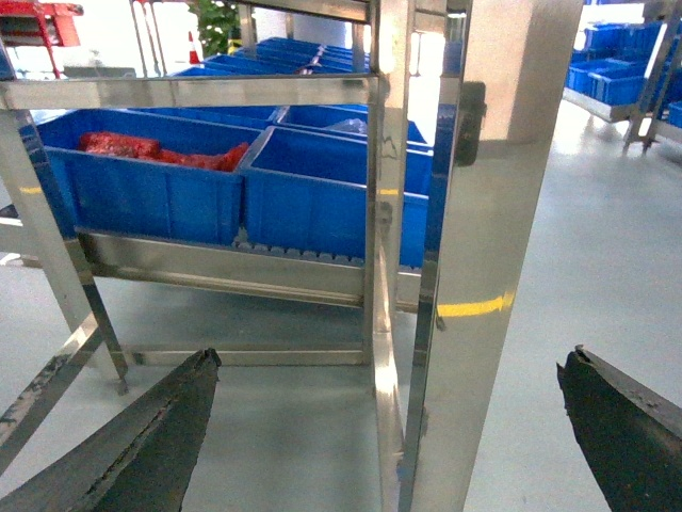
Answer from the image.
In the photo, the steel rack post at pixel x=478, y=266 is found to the right of the gripper.
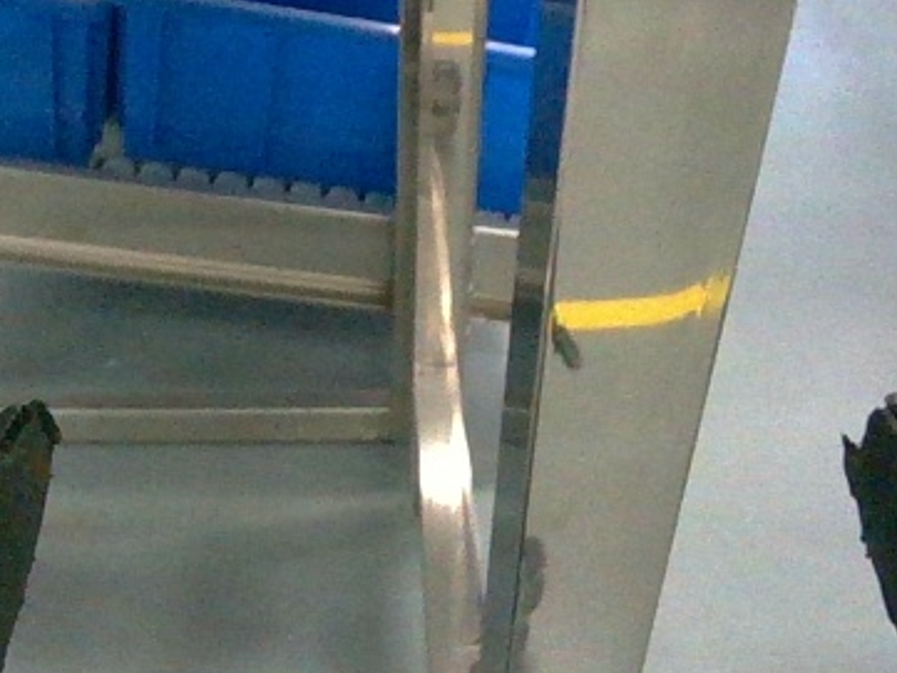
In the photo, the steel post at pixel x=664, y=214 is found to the right of the gripper.
